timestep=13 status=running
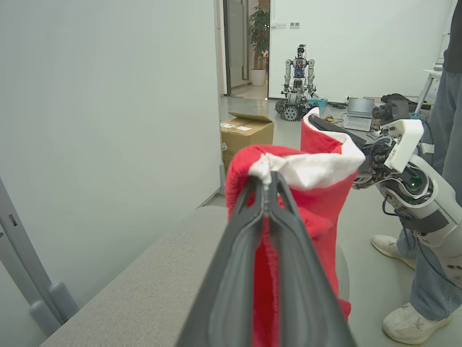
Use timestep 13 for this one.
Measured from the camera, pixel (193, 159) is 1.12 m away.
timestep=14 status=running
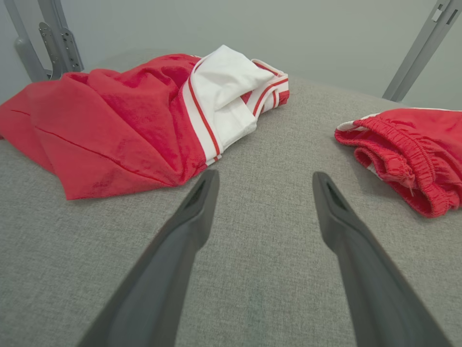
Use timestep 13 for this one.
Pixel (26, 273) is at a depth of 0.63 m.
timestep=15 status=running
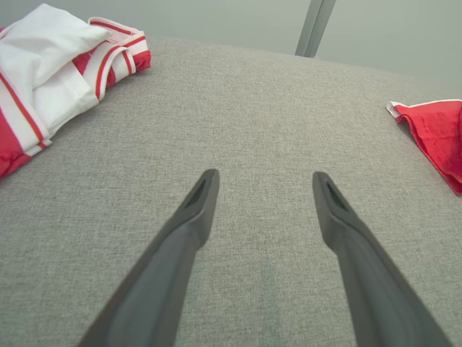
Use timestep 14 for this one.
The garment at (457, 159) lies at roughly 0.19 m from the camera.
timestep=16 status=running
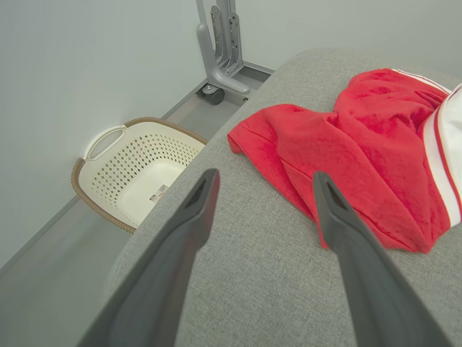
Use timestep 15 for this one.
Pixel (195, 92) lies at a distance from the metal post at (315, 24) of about 0.51 m.
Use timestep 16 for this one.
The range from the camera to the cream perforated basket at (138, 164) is 0.59 m.
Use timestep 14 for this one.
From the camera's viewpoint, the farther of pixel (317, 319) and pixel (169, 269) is pixel (317, 319).
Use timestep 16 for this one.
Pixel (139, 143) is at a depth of 0.57 m.
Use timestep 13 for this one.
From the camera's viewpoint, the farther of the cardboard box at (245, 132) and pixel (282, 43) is pixel (282, 43).
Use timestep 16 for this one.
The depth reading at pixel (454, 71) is 0.43 m.
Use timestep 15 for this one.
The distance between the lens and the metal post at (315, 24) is 0.56 m.
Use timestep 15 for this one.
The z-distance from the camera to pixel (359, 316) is 0.06 m.
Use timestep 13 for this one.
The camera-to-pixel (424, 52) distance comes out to 2.33 m.
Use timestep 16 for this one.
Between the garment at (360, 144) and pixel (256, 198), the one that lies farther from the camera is pixel (256, 198).
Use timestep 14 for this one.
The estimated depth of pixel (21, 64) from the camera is 0.56 m.
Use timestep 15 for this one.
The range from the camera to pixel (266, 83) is 0.27 m.
